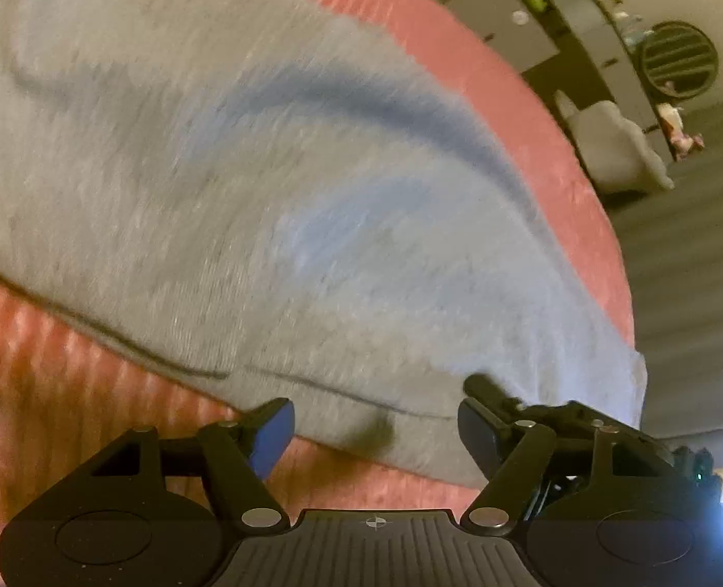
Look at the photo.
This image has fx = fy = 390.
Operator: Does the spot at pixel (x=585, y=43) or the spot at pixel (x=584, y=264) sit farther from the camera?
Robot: The spot at pixel (x=585, y=43), I'd say.
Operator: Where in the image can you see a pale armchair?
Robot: (x=615, y=148)
